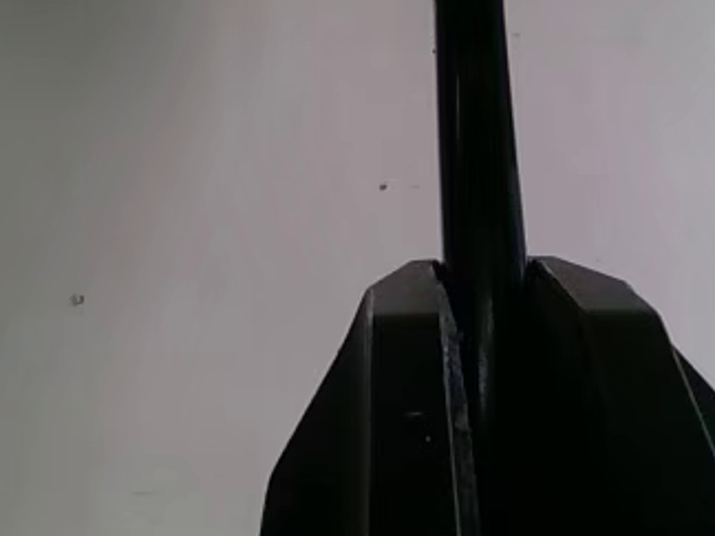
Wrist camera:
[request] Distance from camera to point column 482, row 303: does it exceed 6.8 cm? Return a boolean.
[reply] True
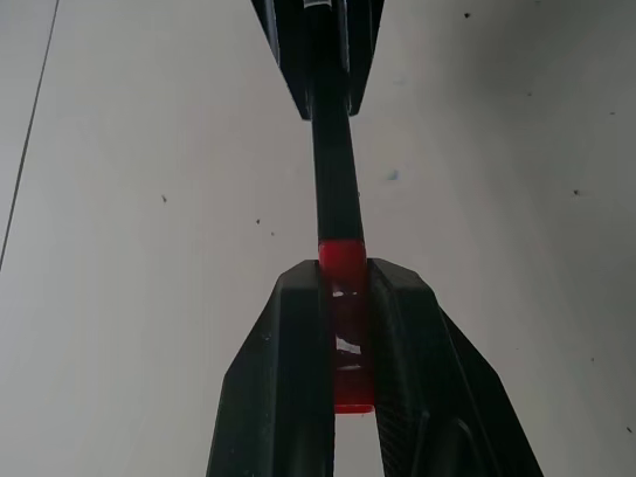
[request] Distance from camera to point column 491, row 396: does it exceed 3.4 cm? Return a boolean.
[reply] True
